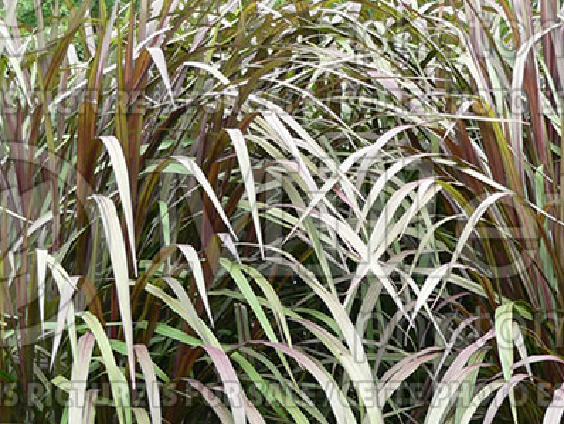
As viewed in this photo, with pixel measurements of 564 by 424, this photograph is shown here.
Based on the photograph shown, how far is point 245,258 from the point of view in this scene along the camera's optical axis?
1748 mm

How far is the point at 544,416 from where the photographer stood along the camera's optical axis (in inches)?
55.8

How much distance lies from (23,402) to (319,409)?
51 cm

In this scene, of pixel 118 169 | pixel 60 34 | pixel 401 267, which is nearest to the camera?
pixel 118 169

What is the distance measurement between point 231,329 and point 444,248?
0.41 meters

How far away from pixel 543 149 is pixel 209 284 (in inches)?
23.3

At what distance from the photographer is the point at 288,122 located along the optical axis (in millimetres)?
1637

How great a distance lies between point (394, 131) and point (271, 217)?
0.27 metres

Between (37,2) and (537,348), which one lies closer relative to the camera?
(537,348)

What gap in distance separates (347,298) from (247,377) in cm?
28

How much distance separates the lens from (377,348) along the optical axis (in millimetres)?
1772

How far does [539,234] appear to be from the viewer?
153 cm

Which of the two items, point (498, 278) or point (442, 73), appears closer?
point (498, 278)

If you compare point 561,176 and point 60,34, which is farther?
point 60,34

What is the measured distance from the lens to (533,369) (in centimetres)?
156

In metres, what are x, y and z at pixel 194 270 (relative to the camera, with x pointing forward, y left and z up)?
(1.39, 0.12, -0.08)

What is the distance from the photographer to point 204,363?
66.2 inches

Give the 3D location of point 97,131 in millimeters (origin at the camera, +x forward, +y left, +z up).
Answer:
(1699, 309, 134)

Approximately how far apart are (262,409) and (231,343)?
131 millimetres

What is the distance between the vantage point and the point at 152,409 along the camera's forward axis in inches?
53.8

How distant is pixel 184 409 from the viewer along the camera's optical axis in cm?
164

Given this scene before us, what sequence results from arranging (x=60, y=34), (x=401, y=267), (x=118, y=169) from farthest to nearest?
1. (x=60, y=34)
2. (x=401, y=267)
3. (x=118, y=169)

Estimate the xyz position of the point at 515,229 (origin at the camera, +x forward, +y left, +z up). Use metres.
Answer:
(1.56, -0.37, -0.03)
